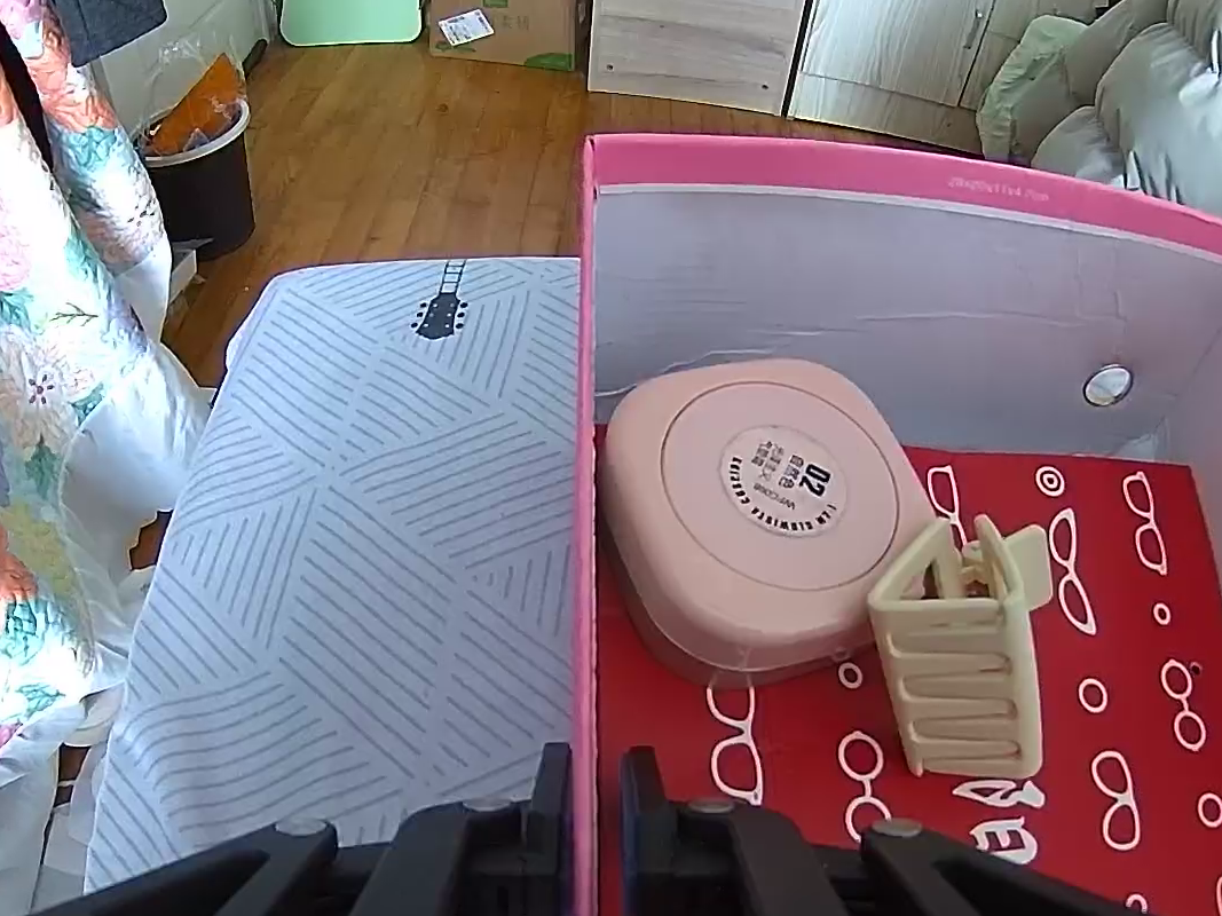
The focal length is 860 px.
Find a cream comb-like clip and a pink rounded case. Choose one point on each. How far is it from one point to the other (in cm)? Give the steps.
Cream comb-like clip: at (954, 632), depth ≈ 16.5 cm
Pink rounded case: at (763, 492), depth ≈ 17.9 cm
Offset across the image ≈ 4.8 cm
Depth offset = 17.9 − 16.5 = 1.4 cm
Total distance = √(offset across the image² + depth offset²) = √(4.8² + 1.4²) = 5.0 cm
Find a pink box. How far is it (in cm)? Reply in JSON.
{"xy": [967, 291], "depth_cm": 20.5}
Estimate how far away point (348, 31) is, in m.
1.812
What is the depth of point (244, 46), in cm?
169.5
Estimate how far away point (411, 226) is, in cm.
140.5
